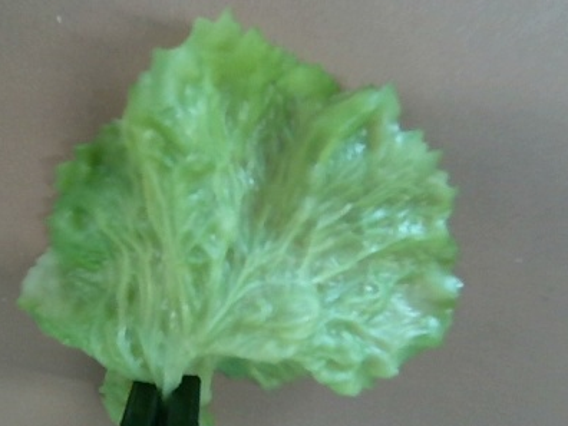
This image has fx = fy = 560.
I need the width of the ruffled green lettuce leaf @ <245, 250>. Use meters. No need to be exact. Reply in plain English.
Width-wise, the ruffled green lettuce leaf @ <245, 250> comes in at 0.10 m.
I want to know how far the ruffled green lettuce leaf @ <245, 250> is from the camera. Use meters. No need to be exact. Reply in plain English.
The ruffled green lettuce leaf @ <245, 250> has a depth from the camera of 0.14 m.
